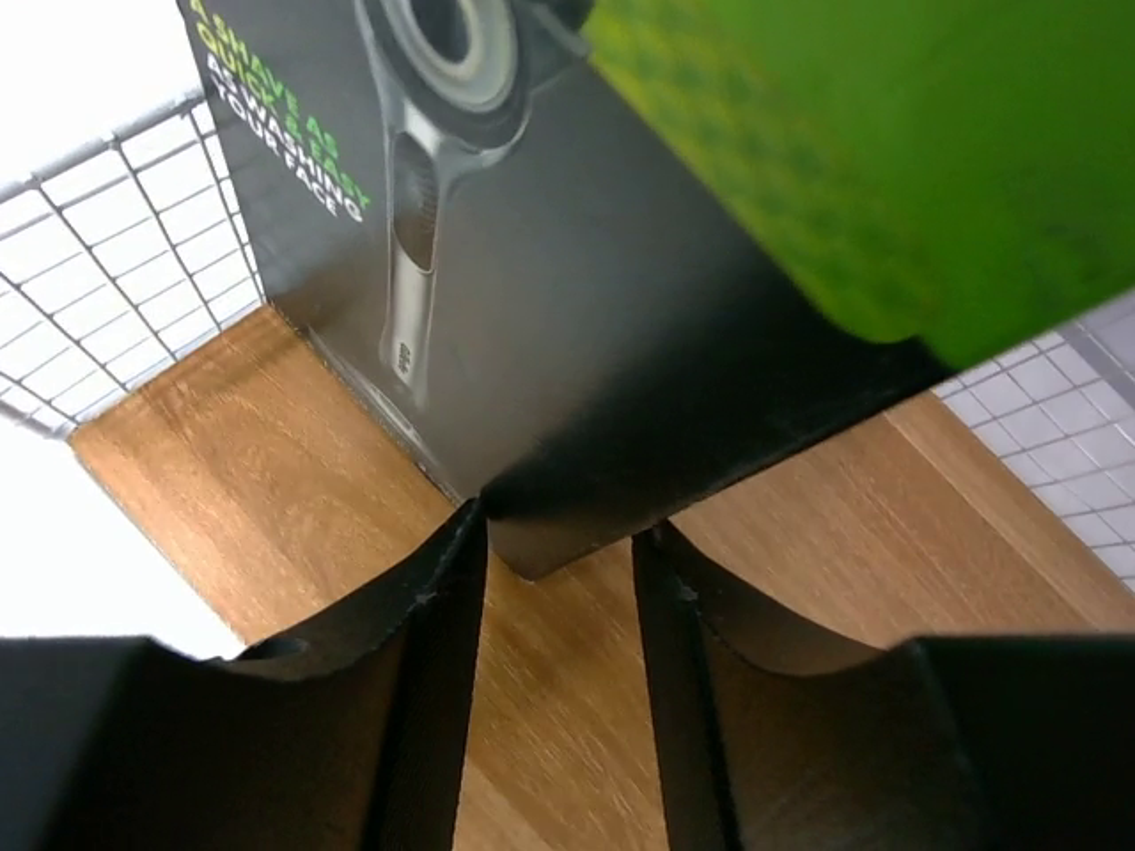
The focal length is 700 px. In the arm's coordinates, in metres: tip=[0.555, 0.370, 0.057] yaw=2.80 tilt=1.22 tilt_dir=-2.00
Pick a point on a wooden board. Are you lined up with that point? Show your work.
Wooden board: at (245, 461)
Spot straight below the gripper: (528, 545)
Offset right in the image: about -0.069 m
Offset up in the image: about 0.017 m
Image right, in the arm's axes = (cos(yaw), sin(yaw)) = (cos(2.80), sin(2.80)) = (-0.942, 0.335)
Image up, in the arm's axes = (-sin(yaw), cos(yaw)) = (-0.335, -0.942)
Move = offset right * image right + offset up * image up = -0.069 * (-0.942, 0.335) + 0.017 * (-0.335, -0.942) = (0.059, -0.039) m
Goal = tip + move = (0.555, 0.370) + (0.059, -0.039) = (0.614, 0.331) m
Distance to move = sqrt(0.059^2 + (-0.039)^2) = 0.071 m
Lined up (within 0.02 m)? 0.071 >= 0.02, so no
